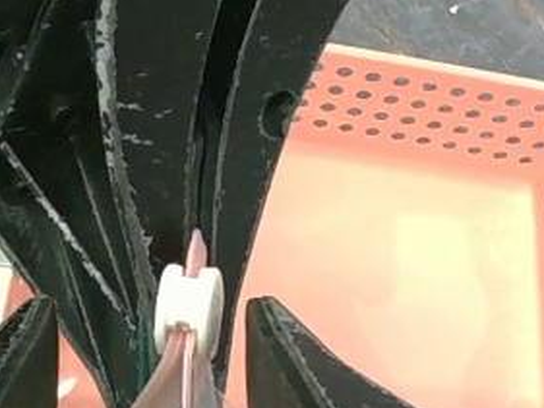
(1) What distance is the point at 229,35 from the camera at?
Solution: 14.3 cm
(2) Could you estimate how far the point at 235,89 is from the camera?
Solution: 14.6 cm
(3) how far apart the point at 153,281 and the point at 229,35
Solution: 4.6 cm
